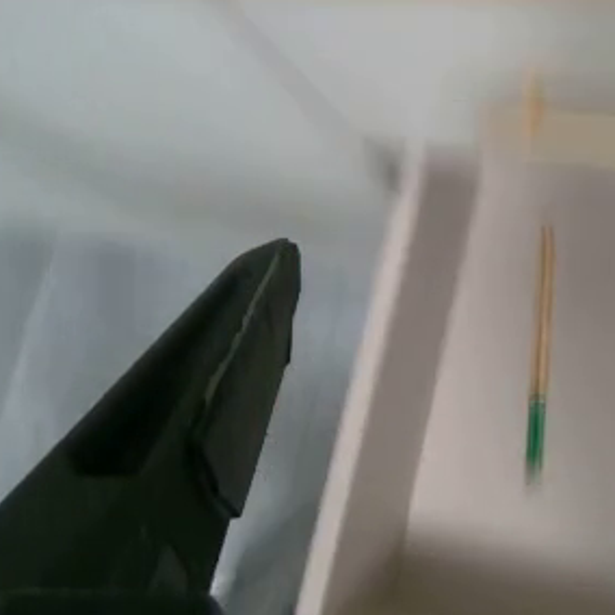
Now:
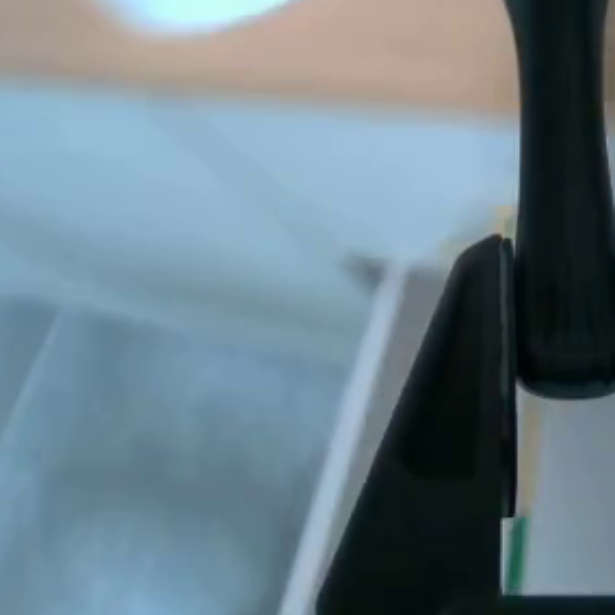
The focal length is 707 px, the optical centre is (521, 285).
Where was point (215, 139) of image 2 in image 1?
[247, 16]
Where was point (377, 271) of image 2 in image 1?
[395, 157]
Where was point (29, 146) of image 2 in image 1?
[53, 37]
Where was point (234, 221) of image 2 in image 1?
[256, 111]
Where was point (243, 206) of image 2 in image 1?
[267, 92]
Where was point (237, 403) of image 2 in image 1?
hidden
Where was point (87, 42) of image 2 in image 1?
out of view
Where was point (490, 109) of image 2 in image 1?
out of view
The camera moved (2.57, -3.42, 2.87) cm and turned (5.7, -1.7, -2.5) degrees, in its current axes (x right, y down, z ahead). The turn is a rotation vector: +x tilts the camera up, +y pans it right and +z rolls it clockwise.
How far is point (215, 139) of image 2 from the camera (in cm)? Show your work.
Match in image 1: (247, 16)
Lens distortion: small
Corrected for the turn = (247, 16) rotated by (-5.7, 1.7, 2.5) degrees = (289, 86)
Shift in x = 289 - 215 = 74 px
Pixels from centre = 289 - 521 = -232 px
Depth = (focal length * move right - pixels from centre * move ahead) / shift = (707 * 2.57 - (-232) * 2.87) / 74 = (1816.99 - (-665.84)) / 74 = 2482.83 / 74 = 33.6 cm
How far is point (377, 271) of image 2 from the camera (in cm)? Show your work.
Match in image 1: (395, 157)
Lens distortion: small
Corrected for the turn = (395, 157) rotated by (-5.7, 1.7, 2.5) degrees = (422, 224)
Shift in y = 224 - 271 = -47 px
Pixels from centre = 224 - 285 = -61 px
Depth = (focal length * move down - pixels from centre * move ahead) / shift = (707 * (-3.42) - (-61) * 2.87) / (-47) = (-2417.94 - (-175.07)) / (-47) = -2242.87 / (-47) = 47.7 cm
